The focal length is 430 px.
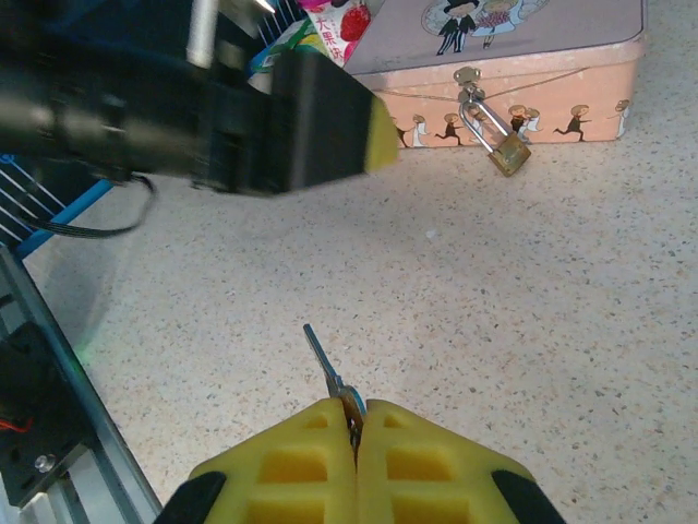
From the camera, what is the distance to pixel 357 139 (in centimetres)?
18.9

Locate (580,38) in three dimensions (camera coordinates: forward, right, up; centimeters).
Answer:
(31.0, 16.9, 16.7)

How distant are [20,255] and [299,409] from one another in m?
0.52

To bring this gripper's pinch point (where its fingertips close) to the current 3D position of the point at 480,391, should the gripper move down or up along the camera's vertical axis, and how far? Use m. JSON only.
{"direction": "down", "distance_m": 0.044}

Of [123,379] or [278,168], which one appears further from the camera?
[123,379]

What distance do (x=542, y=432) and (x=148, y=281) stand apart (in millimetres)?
386

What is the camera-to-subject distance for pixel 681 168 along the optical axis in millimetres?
318

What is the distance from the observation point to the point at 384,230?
378 millimetres

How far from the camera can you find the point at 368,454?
6.8cm

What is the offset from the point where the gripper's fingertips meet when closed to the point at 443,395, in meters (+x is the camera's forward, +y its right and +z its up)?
(0.180, 0.058, -0.048)

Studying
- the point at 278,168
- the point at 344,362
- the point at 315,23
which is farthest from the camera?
the point at 315,23

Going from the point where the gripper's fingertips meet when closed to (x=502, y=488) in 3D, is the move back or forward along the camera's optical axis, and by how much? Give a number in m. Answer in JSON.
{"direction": "back", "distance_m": 0.034}

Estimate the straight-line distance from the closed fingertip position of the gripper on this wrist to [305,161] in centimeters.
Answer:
11.8

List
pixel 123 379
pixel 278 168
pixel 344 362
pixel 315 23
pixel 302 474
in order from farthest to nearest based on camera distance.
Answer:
pixel 315 23 > pixel 123 379 > pixel 344 362 > pixel 278 168 > pixel 302 474

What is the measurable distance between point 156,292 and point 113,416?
126mm

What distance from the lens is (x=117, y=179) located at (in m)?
0.20

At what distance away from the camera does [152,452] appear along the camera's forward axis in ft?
1.03

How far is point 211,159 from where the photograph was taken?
172mm

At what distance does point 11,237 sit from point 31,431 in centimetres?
37.1

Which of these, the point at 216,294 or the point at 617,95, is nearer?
the point at 617,95

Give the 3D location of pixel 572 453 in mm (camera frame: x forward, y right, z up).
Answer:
(231, 121, -102)

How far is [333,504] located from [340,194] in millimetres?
385

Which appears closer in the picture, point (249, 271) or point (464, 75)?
point (464, 75)

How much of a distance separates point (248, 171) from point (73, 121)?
0.07 m

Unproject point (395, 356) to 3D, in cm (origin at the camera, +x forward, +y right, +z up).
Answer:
(30.1, 3.1, -6.3)

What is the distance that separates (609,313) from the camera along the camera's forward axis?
271mm

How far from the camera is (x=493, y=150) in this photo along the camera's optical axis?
1.203ft
